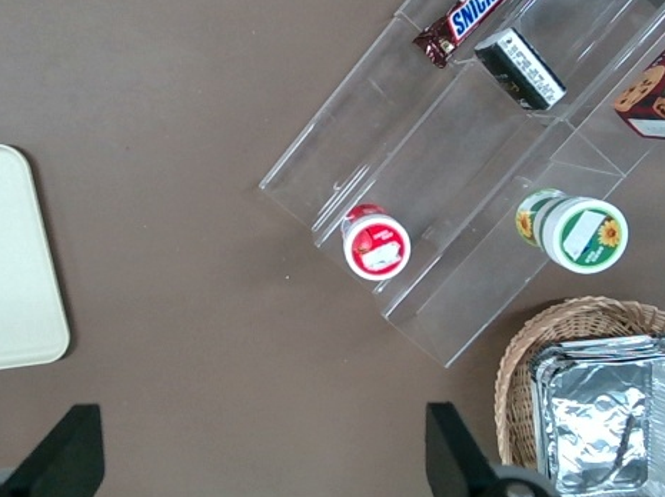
The point at (145, 426) is at a depth of 66.4 centimeters.
The point at (635, 314) sits 61.5 centimeters from the camera.
The point at (326, 44) lies at roughly 56.4 centimeters from the camera.
The range from the camera to the point at (544, 434) is 59.7 centimeters.
Relative to the camera, the point at (123, 204) sits at a depth of 59.9 centimeters.
The point at (110, 340) sits 63.7 centimeters from the camera.
The camera depth at the point at (96, 337) is 63.5 centimeters.
